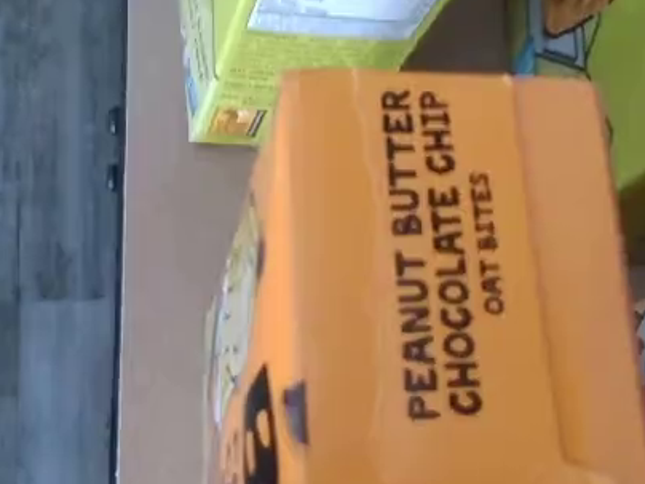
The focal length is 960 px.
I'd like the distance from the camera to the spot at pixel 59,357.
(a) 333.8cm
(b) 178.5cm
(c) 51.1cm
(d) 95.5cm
(d) 95.5cm

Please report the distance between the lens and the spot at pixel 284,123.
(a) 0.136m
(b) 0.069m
(a) 0.136m

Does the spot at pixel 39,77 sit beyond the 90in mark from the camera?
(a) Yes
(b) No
(b) No

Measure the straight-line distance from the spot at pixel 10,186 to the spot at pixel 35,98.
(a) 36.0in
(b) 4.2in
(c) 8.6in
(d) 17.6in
(b) 4.2in

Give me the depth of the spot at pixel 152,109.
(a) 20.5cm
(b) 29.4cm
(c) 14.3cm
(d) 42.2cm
(b) 29.4cm

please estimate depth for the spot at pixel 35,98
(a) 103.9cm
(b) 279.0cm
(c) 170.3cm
(a) 103.9cm

